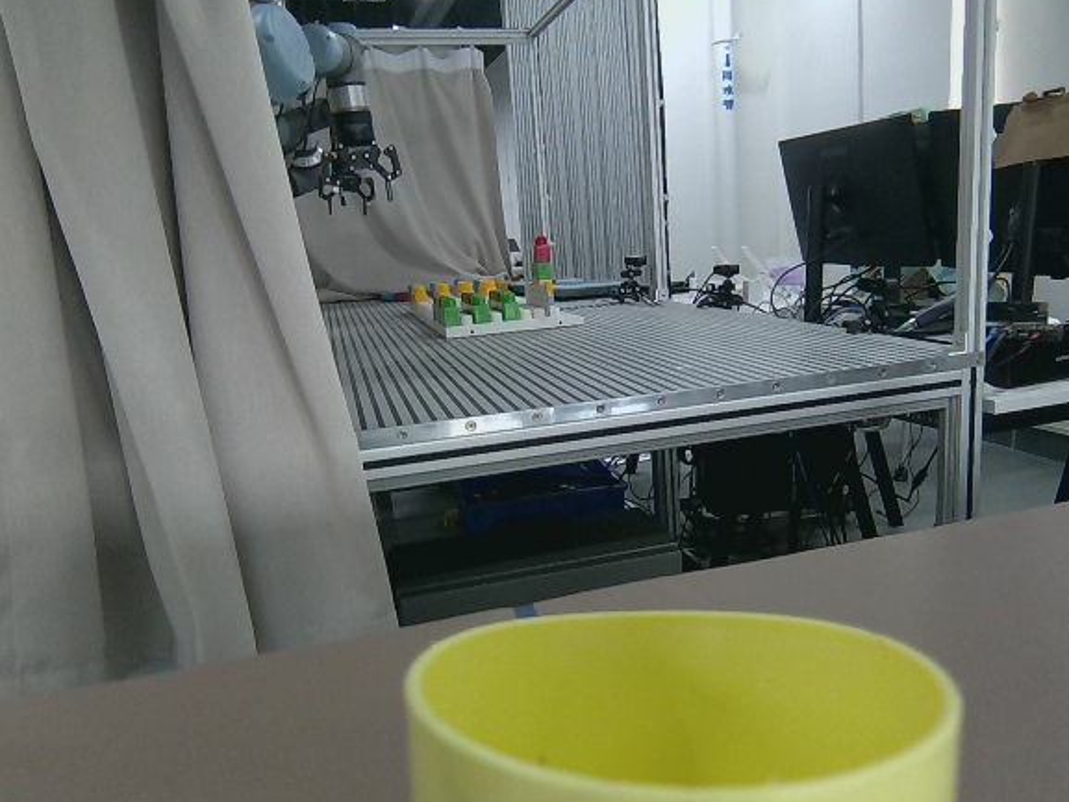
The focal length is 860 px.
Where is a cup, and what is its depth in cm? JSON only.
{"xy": [656, 738], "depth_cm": 14.8}
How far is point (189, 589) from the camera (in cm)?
84.3
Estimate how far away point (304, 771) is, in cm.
30.6
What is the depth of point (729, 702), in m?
0.14
